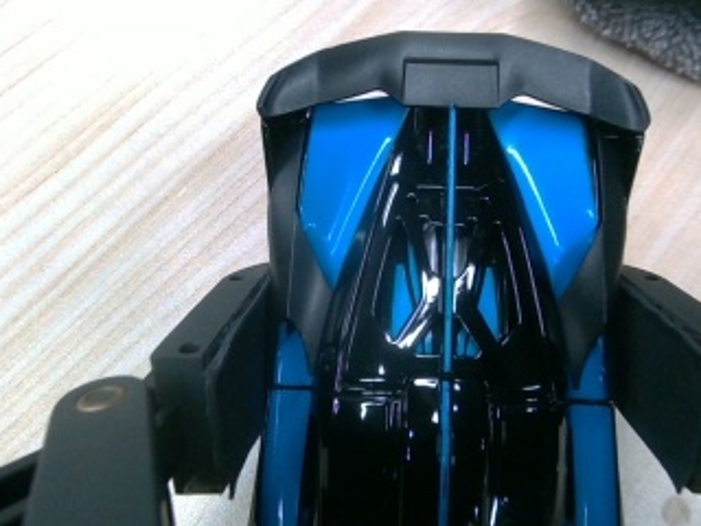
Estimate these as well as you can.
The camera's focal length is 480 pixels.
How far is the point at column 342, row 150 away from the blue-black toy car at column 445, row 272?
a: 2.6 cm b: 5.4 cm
a: 2.6 cm
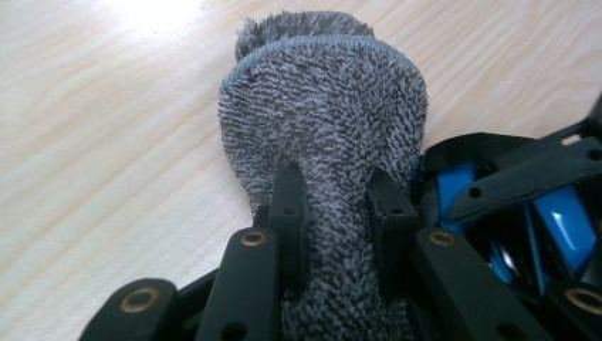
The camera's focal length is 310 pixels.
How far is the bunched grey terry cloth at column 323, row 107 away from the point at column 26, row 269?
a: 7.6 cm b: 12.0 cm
b: 12.0 cm
